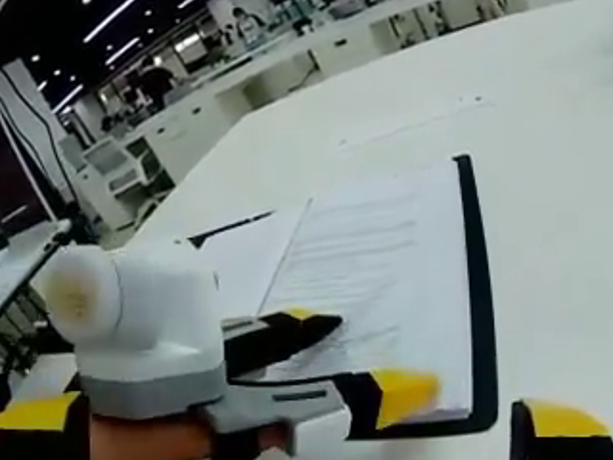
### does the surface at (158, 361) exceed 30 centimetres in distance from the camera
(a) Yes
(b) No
(b)

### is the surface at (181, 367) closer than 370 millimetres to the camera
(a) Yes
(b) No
(a)

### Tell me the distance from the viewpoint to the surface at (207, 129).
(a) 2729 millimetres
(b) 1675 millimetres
(a)

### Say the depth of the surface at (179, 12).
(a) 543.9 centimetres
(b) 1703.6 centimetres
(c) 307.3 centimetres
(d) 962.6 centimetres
(a)

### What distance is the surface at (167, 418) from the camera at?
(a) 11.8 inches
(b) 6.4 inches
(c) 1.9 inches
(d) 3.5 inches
(b)

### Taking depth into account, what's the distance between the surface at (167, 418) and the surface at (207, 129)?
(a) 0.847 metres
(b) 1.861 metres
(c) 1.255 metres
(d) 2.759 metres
(d)

